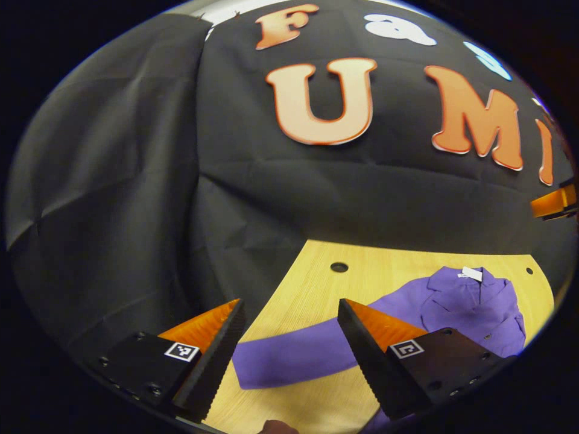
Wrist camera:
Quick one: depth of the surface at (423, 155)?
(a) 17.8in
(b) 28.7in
a

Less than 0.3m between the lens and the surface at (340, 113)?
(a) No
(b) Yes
a

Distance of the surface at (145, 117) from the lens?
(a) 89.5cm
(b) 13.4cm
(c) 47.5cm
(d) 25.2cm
c

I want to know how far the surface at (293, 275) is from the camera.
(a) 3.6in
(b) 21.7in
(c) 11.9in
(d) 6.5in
b

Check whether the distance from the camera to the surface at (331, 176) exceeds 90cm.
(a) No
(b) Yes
a

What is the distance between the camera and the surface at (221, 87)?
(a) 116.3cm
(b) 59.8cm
b

